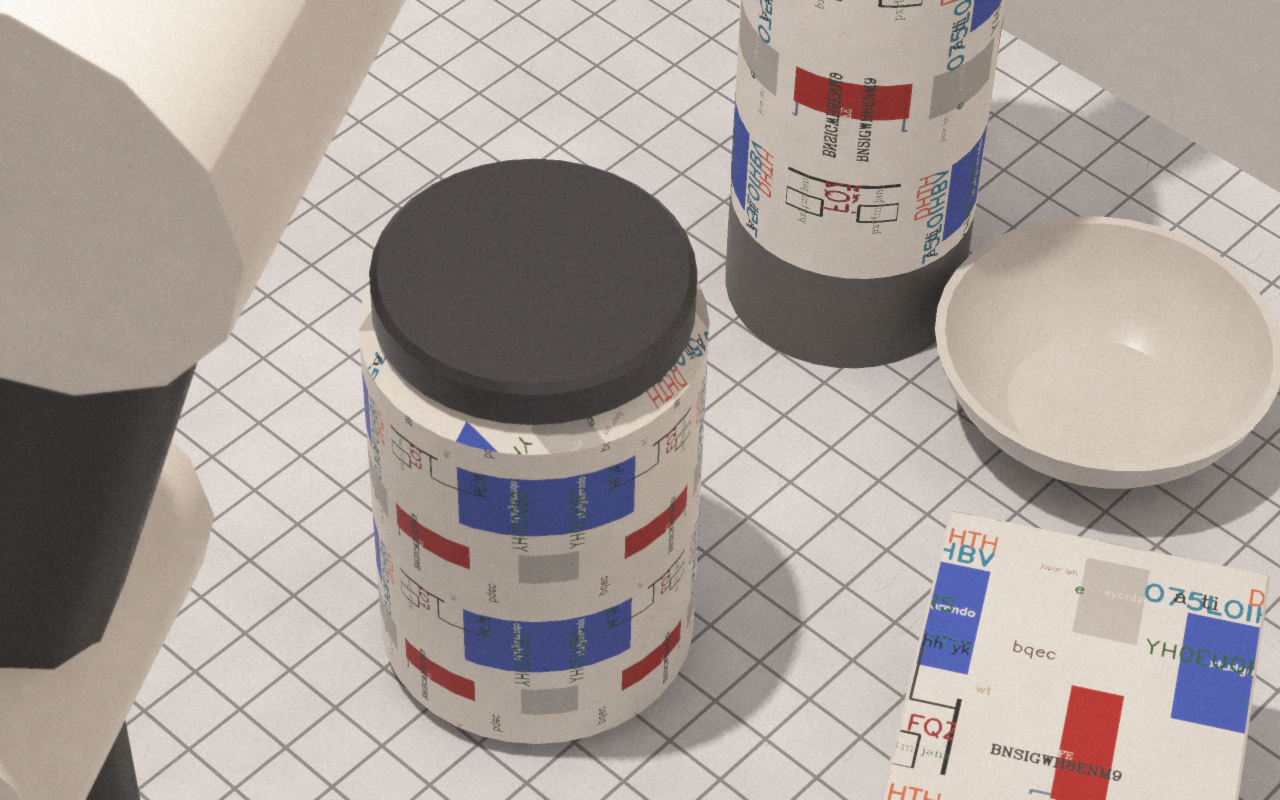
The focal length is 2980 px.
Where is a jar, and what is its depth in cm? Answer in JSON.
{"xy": [535, 446], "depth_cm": 72.8}
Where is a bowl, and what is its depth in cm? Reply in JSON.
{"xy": [1107, 350], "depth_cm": 92.4}
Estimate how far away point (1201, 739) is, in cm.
75.1
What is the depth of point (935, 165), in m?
0.865
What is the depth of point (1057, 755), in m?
0.747
